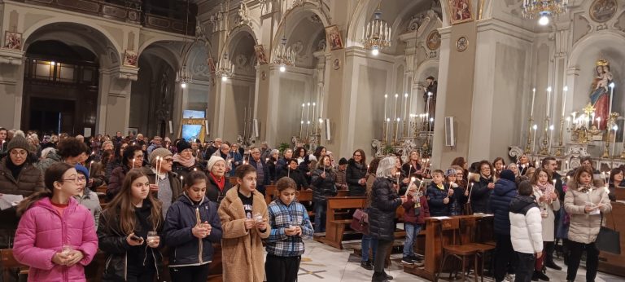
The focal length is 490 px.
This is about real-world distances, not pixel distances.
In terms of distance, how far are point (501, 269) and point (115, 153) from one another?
5438 millimetres

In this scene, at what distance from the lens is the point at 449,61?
11.6 metres

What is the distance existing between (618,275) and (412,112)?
30.0ft

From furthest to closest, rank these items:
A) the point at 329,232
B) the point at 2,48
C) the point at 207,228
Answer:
the point at 2,48 > the point at 329,232 > the point at 207,228

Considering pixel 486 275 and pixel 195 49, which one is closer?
pixel 486 275

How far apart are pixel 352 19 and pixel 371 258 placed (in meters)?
9.09

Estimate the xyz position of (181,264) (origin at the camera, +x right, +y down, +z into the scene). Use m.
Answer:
(-0.99, 0.93, 3.71)

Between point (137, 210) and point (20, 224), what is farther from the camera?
point (137, 210)

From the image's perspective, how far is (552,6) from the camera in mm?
8320

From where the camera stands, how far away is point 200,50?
81.8 feet

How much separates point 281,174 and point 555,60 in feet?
23.9

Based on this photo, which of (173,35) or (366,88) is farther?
(173,35)

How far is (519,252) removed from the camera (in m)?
5.45

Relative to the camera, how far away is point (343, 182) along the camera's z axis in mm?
9344

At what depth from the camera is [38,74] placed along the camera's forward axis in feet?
84.9

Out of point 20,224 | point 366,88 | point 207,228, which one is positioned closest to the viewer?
point 20,224

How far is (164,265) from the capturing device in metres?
4.15

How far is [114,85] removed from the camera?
75.9 feet

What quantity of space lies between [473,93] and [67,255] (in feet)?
31.9

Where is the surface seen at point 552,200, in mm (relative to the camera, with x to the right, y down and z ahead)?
(3065, 765, 6305)

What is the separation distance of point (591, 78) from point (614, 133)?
155cm

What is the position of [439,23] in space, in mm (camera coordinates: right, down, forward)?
(3839, -3544, 14859)

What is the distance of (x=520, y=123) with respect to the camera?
11812mm
